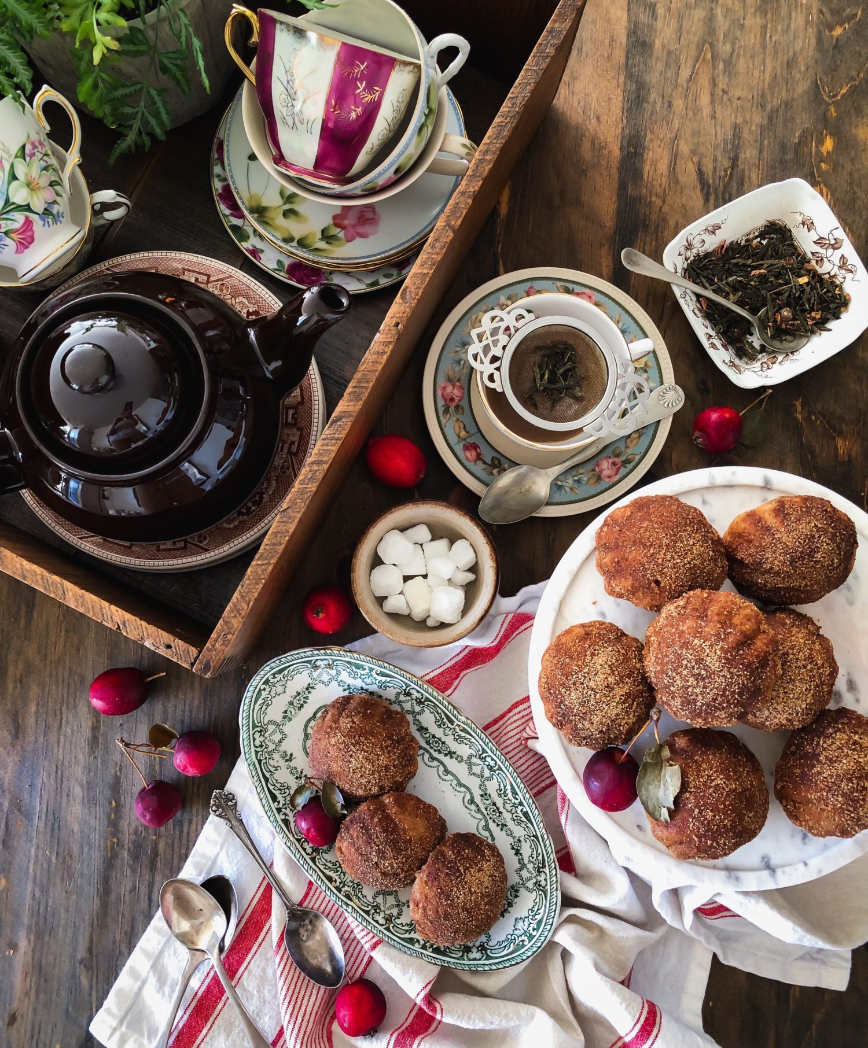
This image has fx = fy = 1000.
Question: Compare the depth of the blue floral saucer located at (462,419) and the teapot lid located at (111,390). Which is farther? Format: JSON
Answer: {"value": "blue floral saucer"}

Question: Can you estimate how far the blue floral saucer located at (462,419) is from the tarnished silver spoon located at (677,281) in cm? Format: JSON
Answer: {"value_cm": 15.1}

Question: Please compute the straight-line distance between the teapot lid located at (111,390) and the green transferware oval platter located at (438,783). Report lengths in cm. Format: JSON
Answer: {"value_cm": 29.9}

Question: What's the range from the camera to the tarnished silver spoon located at (677,281) in cm? Format: JSON
Answer: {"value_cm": 59.7}

